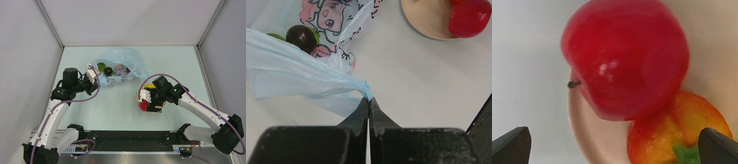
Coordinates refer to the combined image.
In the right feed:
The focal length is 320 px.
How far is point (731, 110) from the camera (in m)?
0.276
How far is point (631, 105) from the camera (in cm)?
18.7
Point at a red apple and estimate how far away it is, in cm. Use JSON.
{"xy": [625, 54], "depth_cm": 17.3}
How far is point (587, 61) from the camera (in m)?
0.176
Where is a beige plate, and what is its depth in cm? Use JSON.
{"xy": [718, 6], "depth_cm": 24.8}
